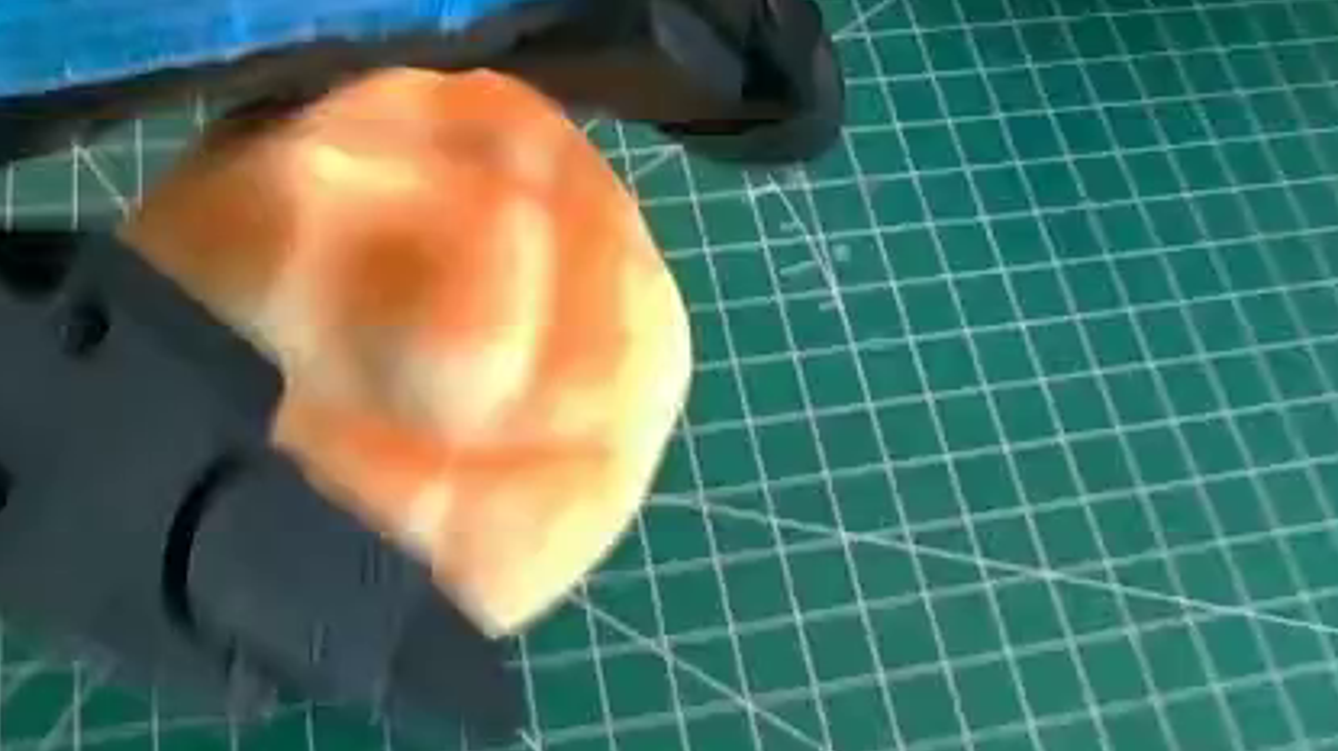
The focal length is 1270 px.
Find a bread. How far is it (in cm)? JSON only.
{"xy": [446, 272], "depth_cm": 10.3}
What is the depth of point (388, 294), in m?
0.101
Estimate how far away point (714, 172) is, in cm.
20.5
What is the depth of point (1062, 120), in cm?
22.0
